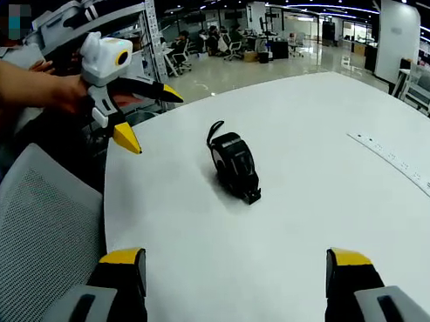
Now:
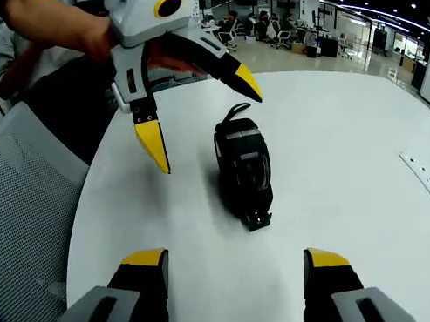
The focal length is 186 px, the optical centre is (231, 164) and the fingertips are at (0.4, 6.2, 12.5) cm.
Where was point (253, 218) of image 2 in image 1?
[249, 195]
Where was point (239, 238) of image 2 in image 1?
[242, 210]
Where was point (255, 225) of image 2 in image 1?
[251, 199]
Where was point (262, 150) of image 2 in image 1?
[246, 149]
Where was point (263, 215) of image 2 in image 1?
[255, 191]
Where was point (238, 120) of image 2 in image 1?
[226, 134]
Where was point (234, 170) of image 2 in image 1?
[232, 165]
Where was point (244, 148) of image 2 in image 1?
[235, 150]
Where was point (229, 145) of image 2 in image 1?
[226, 150]
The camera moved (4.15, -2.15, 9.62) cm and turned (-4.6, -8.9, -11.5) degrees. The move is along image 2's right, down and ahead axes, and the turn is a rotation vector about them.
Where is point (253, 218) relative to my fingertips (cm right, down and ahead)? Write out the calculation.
Match in image 1: (249, 195)
Lens distortion: small
Without the rotation = (249, 195) rotated by (4.6, 8.9, 11.5) degrees = (273, 186)
Parallax in y = 186 - 218 = -32 px
Pixels from centre = 186 - 164 = 22 px
Depth = (focal length · move down - pixels from centre · move ahead) / parallax = (186 · (-2.15) - 22 · 9.62) / (-32) = (-399.9 - 211.64) / (-32) = -611.54 / (-32) = 19.1 cm
Right of the camera ≈ 2.4 cm
Down from the camera ≈ 5.7 cm
From the fingertips = (right, down, depth) - fingertips = (2.4, 5.7, 19.1) - (0.4, 6.2, 12.5) = (2.0, -0.5, 6.6) cm
Between the fingers? no
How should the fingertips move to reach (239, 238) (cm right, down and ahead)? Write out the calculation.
Match in image 1: (242, 210)
Lens distortion: small
Without the rotation = (242, 210) rotated by (4.6, 8.9, 11.5) degrees = (263, 199)
Parallax in y = 199 - 238 = -39 px
Pixels from centre = 199 - 164 = 35 px
Depth = (focal length · move down - pixels from centre · move ahead) / parallax = (186 · (-2.15) - 35 · 9.62) / (-39) = (-399.9 - 336.7) / (-39) = -736.6 / (-39) = 18.9 cm
Right of the camera ≈ 0.9 cm
Down from the camera ≈ 7.9 cm
From the fingertips = (right, down, depth) - fingertips = (0.9, 7.9, 18.9) - (0.4, 6.2, 12.5) = (0.5, 1.7, 6.4) cm
Between the fingers? no
